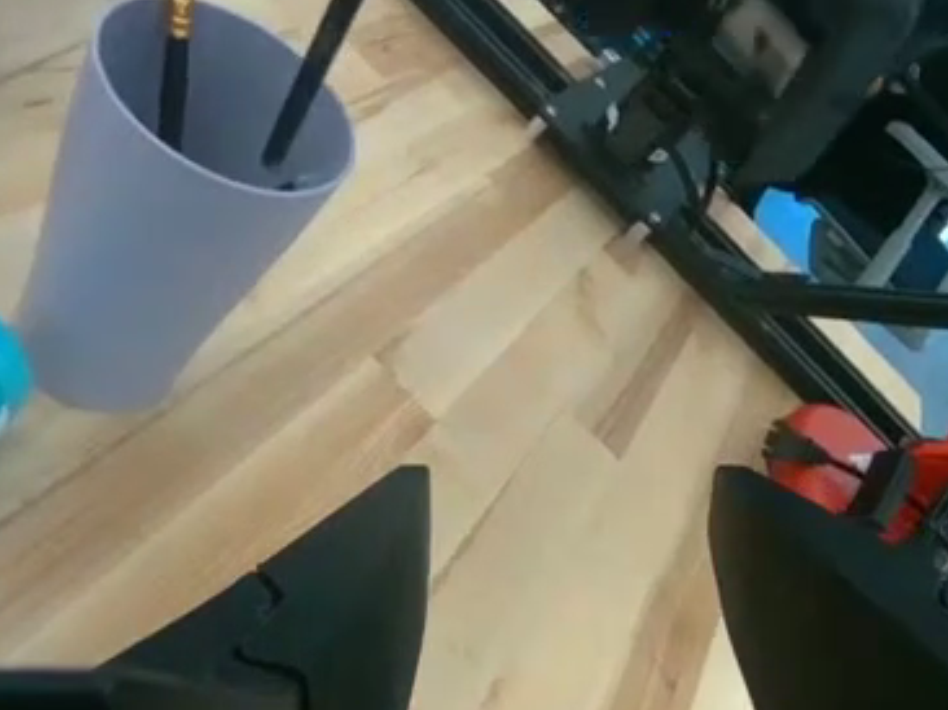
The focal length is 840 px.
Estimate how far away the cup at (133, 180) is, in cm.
22.8
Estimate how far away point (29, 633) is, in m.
0.25
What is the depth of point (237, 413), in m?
0.33
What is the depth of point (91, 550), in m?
0.27
